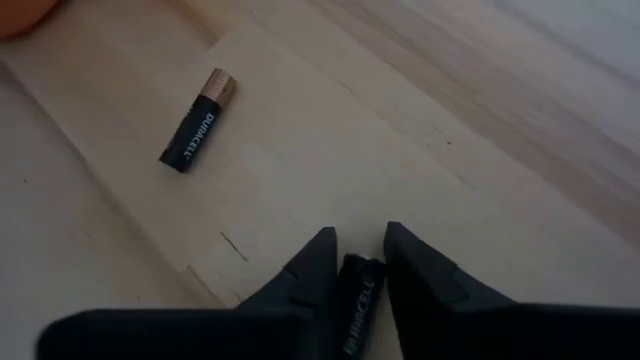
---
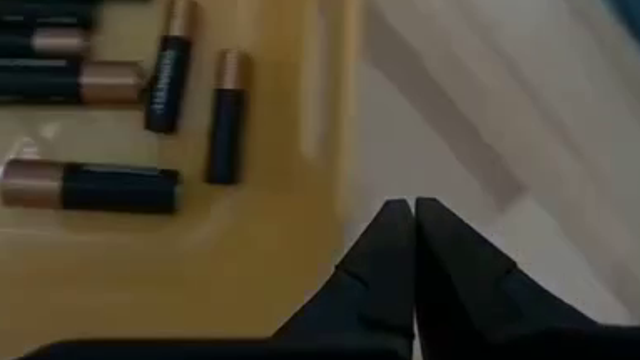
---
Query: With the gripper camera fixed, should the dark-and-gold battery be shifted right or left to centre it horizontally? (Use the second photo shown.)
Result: right
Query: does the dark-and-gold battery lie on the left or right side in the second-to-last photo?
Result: left
